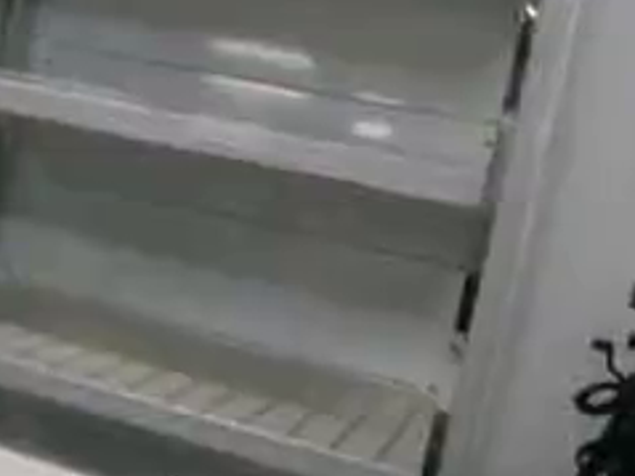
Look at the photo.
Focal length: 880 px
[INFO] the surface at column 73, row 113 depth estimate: 116.3 cm
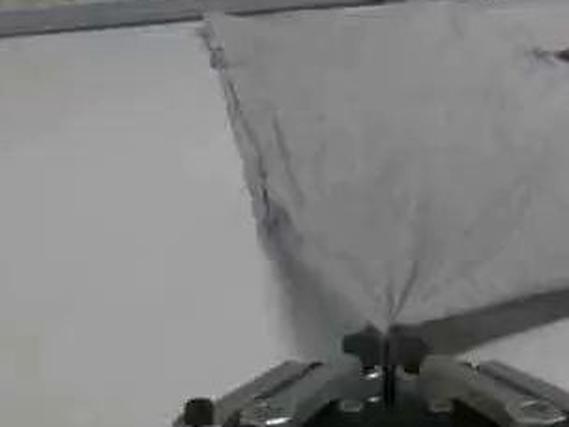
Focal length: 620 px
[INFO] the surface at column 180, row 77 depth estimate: 51.8 cm
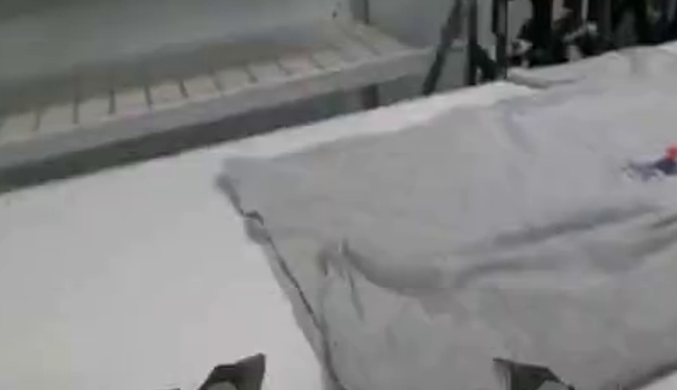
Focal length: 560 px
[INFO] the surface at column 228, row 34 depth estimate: 123.0 cm
